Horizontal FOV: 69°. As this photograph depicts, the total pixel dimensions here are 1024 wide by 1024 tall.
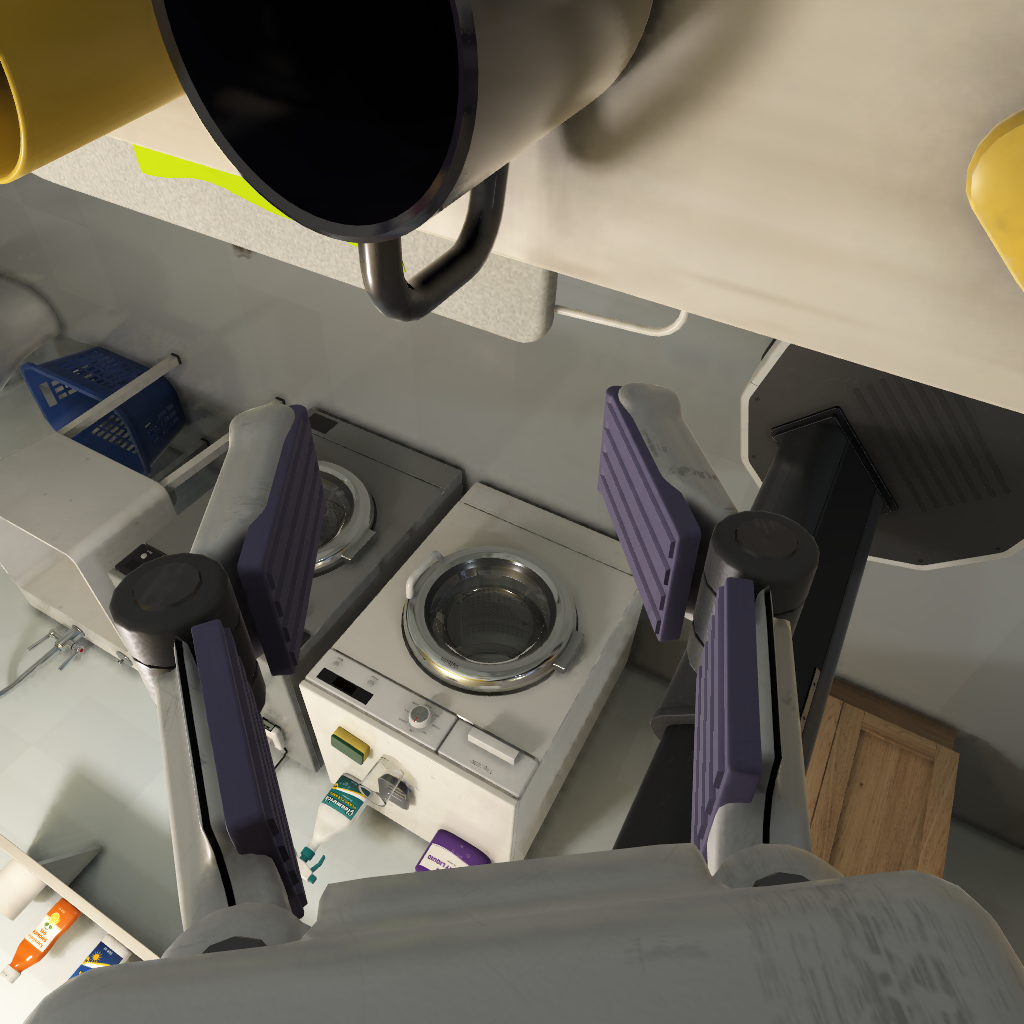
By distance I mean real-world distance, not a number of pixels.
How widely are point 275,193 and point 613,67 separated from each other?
93mm

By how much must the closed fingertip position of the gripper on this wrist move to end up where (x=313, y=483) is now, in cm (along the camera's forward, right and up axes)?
(0.2, -2.9, 0.0)

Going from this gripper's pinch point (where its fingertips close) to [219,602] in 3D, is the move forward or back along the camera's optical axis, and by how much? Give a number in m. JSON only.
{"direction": "back", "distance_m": 0.040}

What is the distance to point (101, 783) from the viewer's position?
2.186 meters

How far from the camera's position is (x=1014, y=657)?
5.716 ft

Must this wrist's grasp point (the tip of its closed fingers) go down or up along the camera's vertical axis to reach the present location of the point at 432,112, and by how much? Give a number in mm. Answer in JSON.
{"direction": "up", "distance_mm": 108}

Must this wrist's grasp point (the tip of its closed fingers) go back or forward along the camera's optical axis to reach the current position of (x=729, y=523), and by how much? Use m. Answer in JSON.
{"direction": "back", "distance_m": 0.029}

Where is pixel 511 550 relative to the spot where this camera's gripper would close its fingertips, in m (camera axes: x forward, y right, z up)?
(1.906, 0.007, -0.112)

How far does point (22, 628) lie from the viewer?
254.8cm

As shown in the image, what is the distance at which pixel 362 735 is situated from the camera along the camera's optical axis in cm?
178.0

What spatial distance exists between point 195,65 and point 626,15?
0.101m

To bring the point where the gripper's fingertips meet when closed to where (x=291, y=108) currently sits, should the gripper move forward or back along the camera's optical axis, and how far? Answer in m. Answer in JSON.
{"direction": "forward", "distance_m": 0.046}

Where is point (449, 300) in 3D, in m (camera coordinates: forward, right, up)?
(0.744, -0.063, 0.213)

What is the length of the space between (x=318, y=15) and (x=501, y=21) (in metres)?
0.083

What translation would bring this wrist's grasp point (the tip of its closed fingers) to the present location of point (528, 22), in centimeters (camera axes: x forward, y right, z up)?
(0.3, 1.2, 8.7)

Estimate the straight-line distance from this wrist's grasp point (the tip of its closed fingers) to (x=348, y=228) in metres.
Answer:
0.072

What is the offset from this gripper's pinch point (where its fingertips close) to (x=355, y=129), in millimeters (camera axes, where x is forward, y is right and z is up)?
(56, -32, 94)

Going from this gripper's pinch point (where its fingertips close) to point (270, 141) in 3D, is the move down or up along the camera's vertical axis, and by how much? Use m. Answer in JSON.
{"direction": "up", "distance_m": 0.083}

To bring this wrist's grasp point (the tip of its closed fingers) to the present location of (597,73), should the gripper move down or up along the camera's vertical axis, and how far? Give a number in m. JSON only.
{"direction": "up", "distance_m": 0.103}

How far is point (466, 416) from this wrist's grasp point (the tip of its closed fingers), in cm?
204.2
